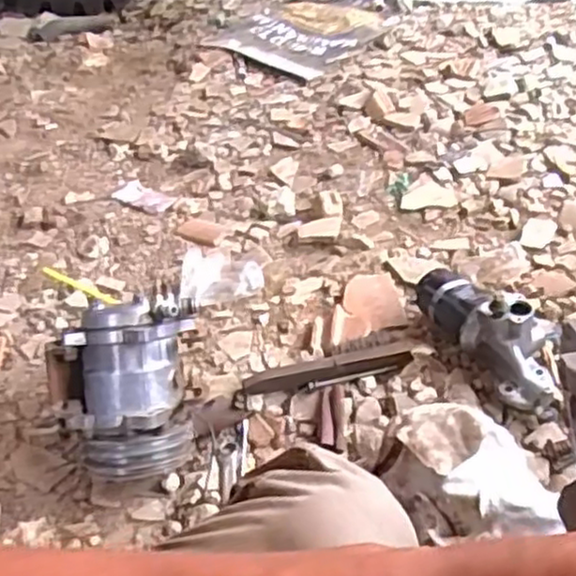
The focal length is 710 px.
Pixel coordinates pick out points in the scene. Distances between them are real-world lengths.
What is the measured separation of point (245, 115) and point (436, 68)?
0.459 meters

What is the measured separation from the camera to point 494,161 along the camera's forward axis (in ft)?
4.253

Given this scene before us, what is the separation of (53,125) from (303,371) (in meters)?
0.934

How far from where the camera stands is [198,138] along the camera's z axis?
1486 mm

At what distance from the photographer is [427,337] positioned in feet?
3.351

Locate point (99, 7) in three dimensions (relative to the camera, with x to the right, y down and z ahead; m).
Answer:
(-0.541, -0.808, 1.983)

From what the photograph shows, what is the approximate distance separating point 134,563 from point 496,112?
1.287 metres

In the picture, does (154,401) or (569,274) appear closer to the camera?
(154,401)

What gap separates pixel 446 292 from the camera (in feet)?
3.223

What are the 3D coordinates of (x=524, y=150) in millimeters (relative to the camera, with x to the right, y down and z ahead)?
(453, -263, 1311)

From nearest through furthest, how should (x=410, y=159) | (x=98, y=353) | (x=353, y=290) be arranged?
(x=98, y=353), (x=353, y=290), (x=410, y=159)

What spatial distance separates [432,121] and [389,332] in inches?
23.11

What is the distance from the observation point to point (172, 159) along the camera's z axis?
1.446 metres

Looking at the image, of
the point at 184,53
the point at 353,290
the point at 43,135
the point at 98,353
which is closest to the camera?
the point at 98,353

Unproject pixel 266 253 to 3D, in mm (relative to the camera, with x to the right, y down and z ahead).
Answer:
(-35, -59, 1182)

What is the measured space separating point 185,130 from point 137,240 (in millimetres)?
370

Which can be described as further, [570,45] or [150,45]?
[150,45]

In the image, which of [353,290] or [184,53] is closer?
[353,290]

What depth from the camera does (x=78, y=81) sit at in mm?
1756

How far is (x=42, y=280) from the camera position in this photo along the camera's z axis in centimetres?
117.9

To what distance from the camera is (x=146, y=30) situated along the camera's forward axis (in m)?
1.937

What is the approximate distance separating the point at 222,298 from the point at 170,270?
0.394 feet

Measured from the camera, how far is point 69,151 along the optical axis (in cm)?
147.6
